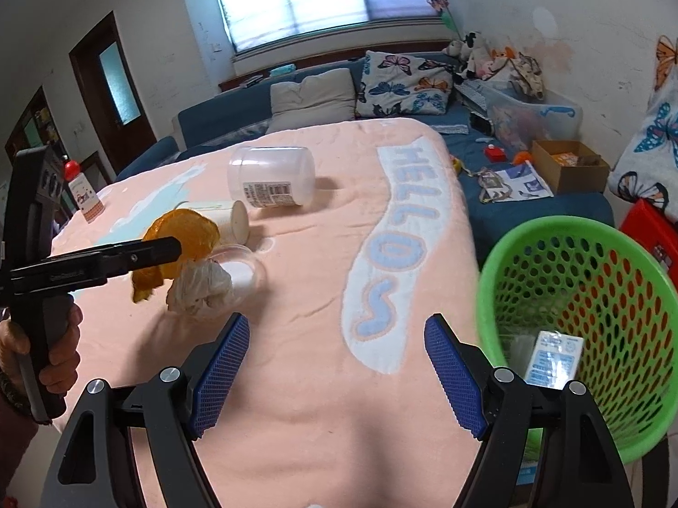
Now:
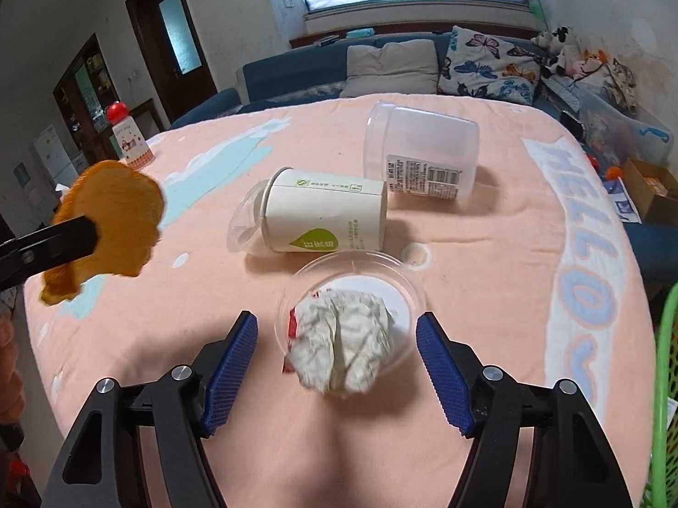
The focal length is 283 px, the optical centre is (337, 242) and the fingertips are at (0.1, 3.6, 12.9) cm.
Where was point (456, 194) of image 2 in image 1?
[293, 200]
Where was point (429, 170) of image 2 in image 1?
[269, 187]
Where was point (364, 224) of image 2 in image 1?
[223, 228]
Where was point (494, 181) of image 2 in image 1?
[335, 185]
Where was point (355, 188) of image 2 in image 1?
[217, 207]
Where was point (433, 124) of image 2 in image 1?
[271, 156]
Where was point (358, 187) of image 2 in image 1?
[219, 206]
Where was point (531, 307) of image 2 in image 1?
[336, 263]
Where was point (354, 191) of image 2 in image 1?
[217, 209]
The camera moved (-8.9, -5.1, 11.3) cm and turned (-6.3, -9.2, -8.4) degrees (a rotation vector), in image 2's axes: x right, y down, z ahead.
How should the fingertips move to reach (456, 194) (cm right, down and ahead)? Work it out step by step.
In image 1: (293, 200)
Lens distortion: too large to triangulate
Depth by eye: about 22.0 cm
Right of the camera: about 10.0 cm
Down from the camera: about -4.1 cm
From the fingertips = (right, down, depth) - fingertips = (10.0, -4.1, 22.0) - (0.1, 3.6, 12.9) = (9.9, -7.7, 9.1) cm
If I closed now, would that point be between the fingertips? no
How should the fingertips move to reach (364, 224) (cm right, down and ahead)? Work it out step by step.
In image 1: (223, 228)
Lens distortion: too large to triangulate
Depth by eye: about 18.9 cm
Right of the camera = (x - centre x) * depth / focal length = (364 - 337) * 18.9 / 283 = 1.8 cm
Down from the camera = (y - centre y) * depth / focal length = (224 - 242) * 18.9 / 283 = -1.2 cm
From the fingertips = (right, down, depth) - fingertips = (1.8, -1.2, 18.9) - (0.1, 3.6, 12.9) = (1.7, -4.8, 6.0) cm
If I closed now, would that point be between the fingertips? no
